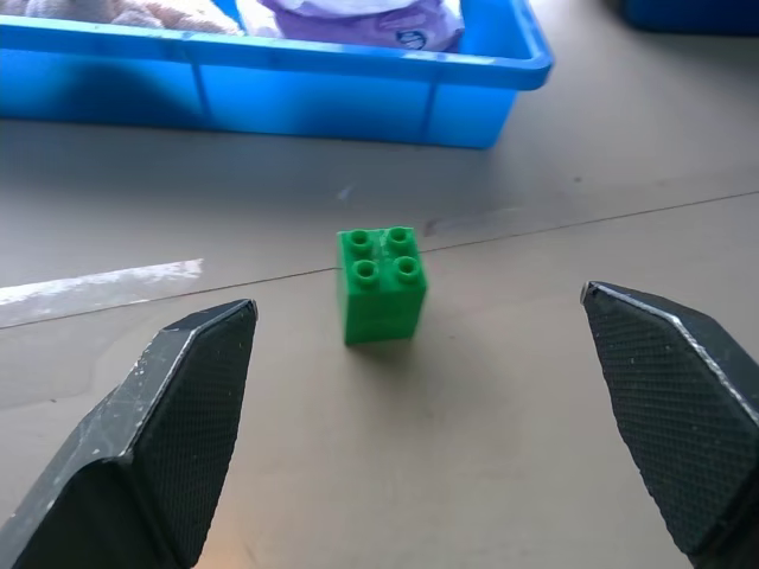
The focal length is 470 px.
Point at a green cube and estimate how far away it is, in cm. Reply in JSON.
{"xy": [381, 275], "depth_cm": 18.1}
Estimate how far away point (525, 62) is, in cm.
24.9
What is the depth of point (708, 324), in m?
0.071
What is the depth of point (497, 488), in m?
0.168
